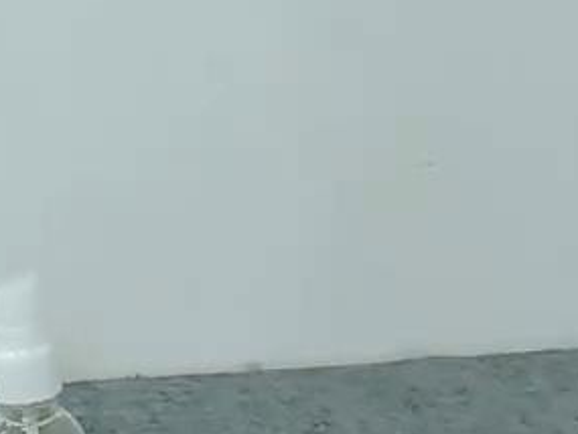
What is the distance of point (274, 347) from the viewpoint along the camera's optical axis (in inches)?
21.79

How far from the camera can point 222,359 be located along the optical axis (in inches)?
21.36

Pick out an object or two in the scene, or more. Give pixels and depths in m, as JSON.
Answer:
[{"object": "boxed bottle", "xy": [25, 410], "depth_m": 0.298}]

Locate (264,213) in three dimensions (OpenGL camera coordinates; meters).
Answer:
(-0.014, 0.002, -0.519)

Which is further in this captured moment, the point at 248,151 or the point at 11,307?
the point at 248,151

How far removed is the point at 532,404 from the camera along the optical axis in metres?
0.56

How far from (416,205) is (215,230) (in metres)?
0.12

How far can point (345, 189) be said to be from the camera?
532 mm

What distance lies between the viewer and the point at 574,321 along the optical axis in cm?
63.3

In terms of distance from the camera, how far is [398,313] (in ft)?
1.90

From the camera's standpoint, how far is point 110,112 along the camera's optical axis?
0.47 meters

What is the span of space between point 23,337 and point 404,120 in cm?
29.6

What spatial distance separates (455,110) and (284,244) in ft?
0.41

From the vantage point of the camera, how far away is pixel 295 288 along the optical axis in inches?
21.41

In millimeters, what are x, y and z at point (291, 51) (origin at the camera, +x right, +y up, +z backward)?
(1, 86, -490)

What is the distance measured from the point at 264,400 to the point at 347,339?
7.7 cm

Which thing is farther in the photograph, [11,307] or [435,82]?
[435,82]
